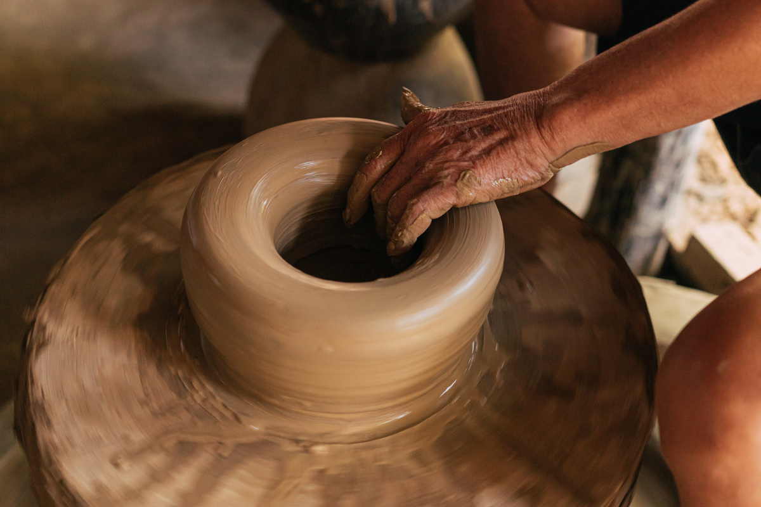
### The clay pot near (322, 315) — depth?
71.0 centimeters from the camera.

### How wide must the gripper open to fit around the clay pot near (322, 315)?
Something like 25.0 centimeters.

